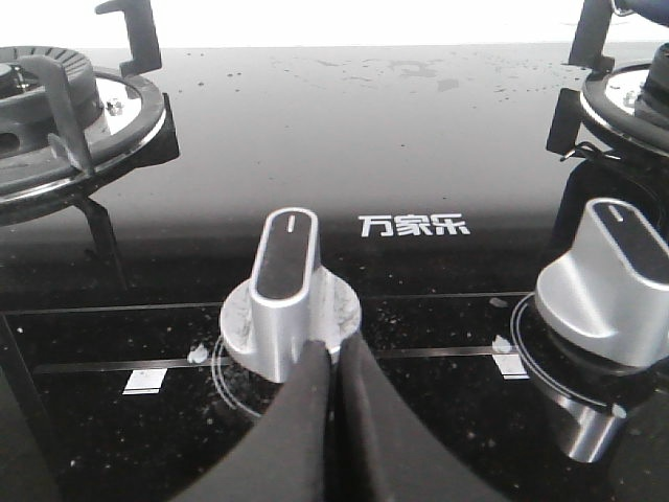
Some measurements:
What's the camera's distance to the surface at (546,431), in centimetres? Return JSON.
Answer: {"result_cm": 14.5}
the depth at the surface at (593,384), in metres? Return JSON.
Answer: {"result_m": 0.158}
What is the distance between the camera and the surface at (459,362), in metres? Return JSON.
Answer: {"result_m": 0.165}
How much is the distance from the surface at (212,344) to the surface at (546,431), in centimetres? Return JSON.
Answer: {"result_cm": 10.5}
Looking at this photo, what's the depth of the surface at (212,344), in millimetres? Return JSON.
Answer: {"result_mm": 172}
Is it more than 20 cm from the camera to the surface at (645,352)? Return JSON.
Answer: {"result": false}
